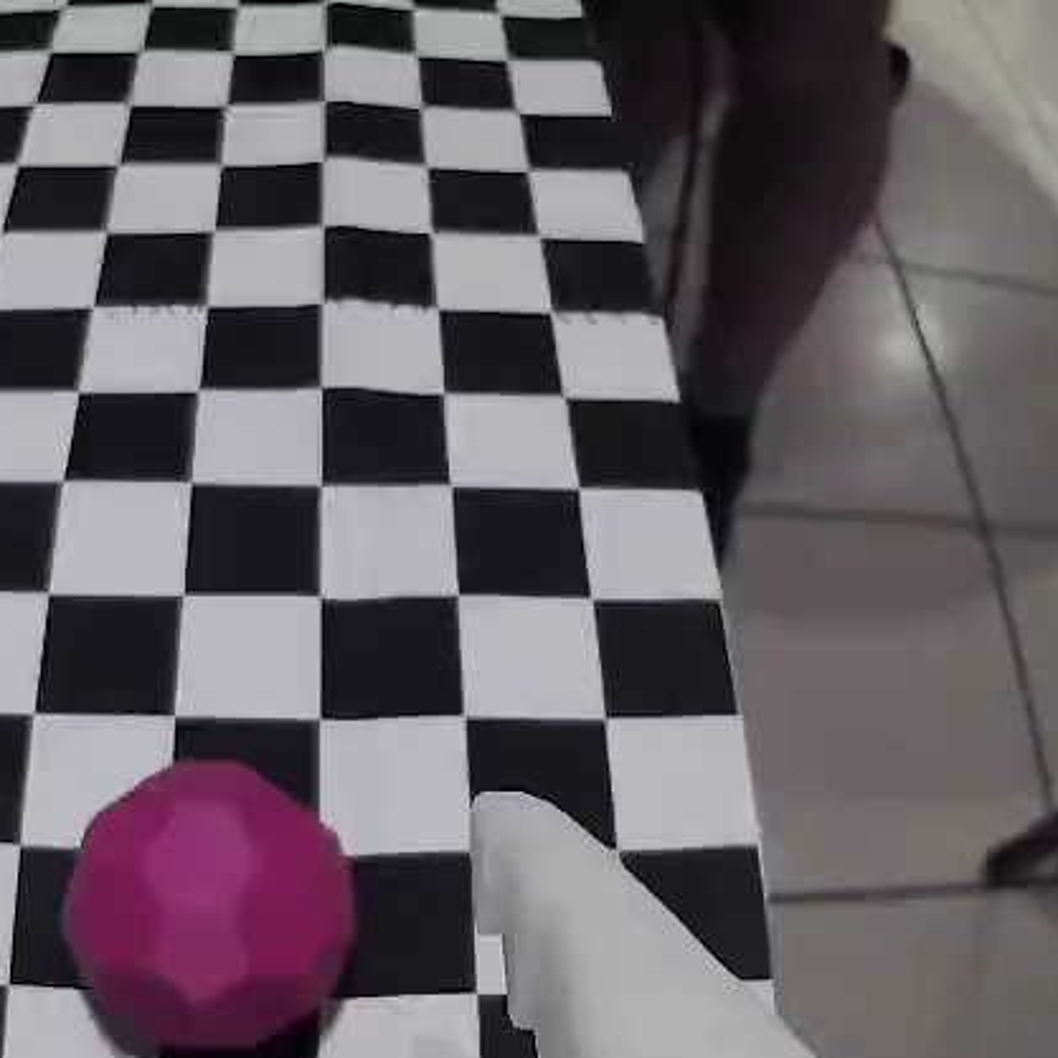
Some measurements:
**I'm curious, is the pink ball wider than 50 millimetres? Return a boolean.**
False

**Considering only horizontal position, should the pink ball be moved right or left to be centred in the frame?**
Right

